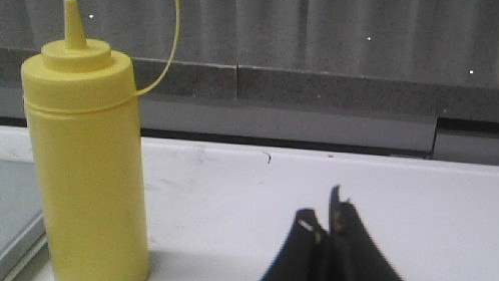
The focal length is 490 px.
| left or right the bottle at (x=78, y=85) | left |
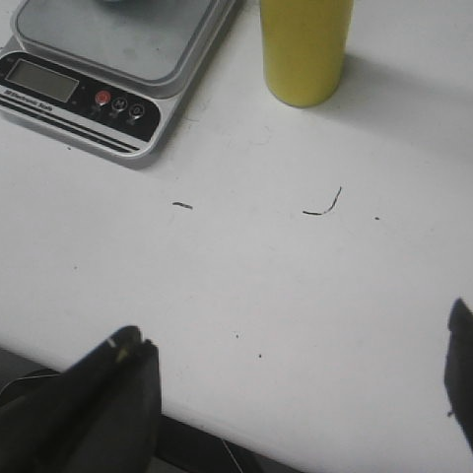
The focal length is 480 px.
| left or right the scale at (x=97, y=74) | left |
